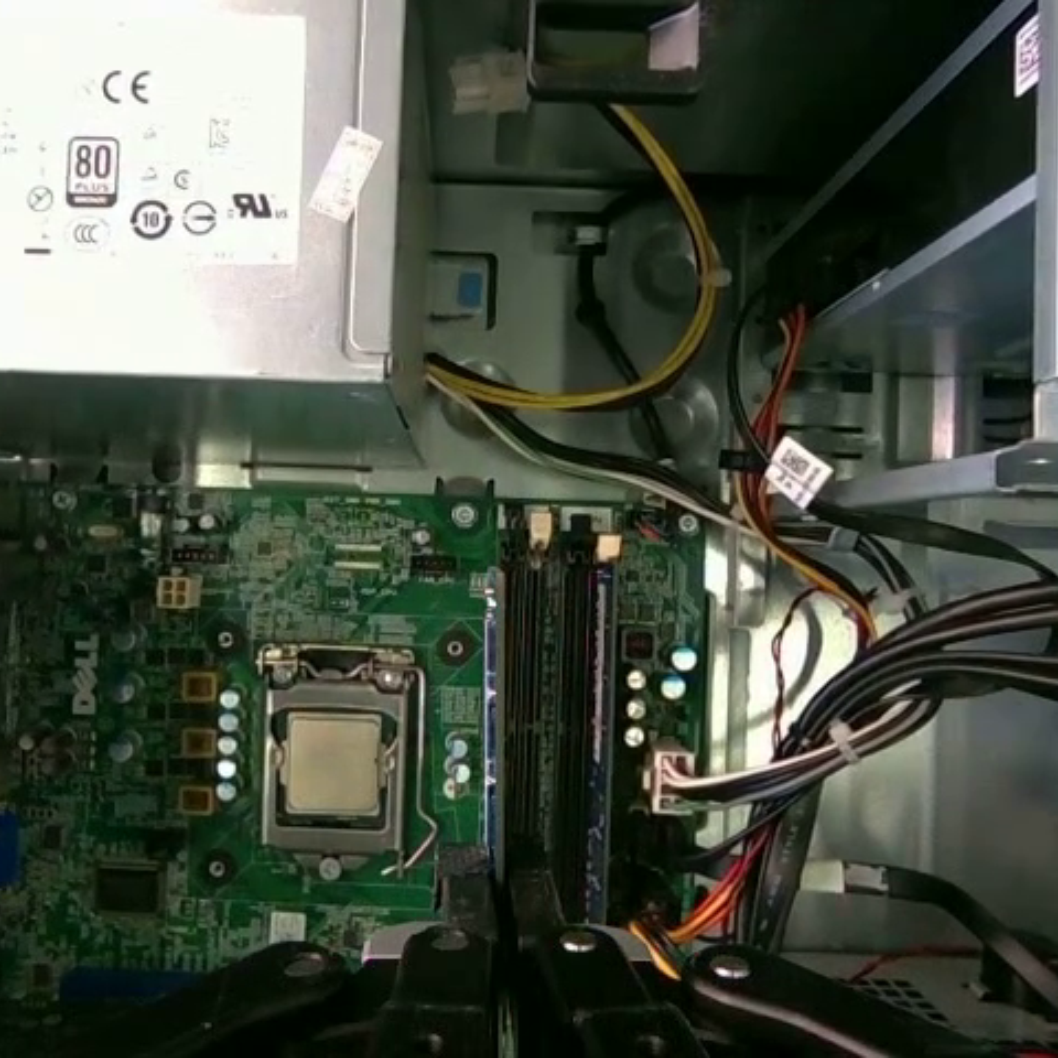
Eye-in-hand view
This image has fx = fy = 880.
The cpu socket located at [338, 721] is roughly 4.5 cm across.
